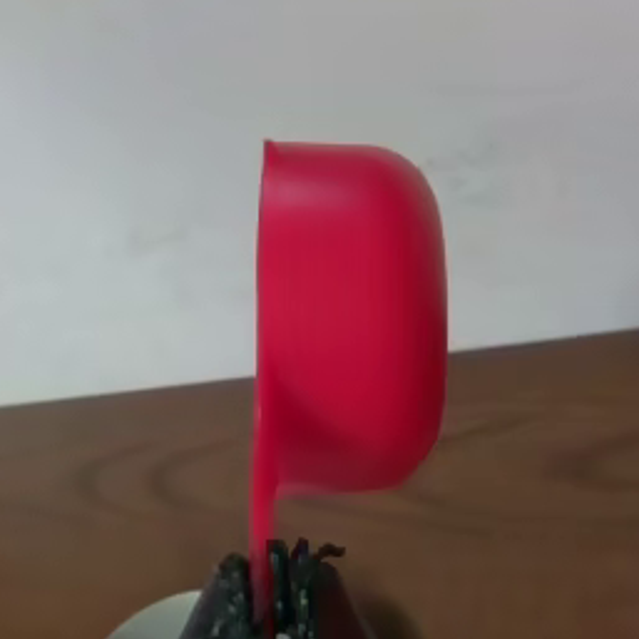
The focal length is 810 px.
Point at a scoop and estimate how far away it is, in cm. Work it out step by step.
Location: (349, 384)
Endpoints: (346, 491), (356, 148)
Size in pixels = √((356 − 346)² + (491 − 148)²) = 343 px
Physical size ≈ 4.6 cm
Distance from the camera = focal length × physical size / size in pixels = 810 × 4.6 / 343 = 10.9 cm
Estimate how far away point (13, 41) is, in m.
0.533
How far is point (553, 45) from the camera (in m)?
0.410
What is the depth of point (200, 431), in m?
0.646
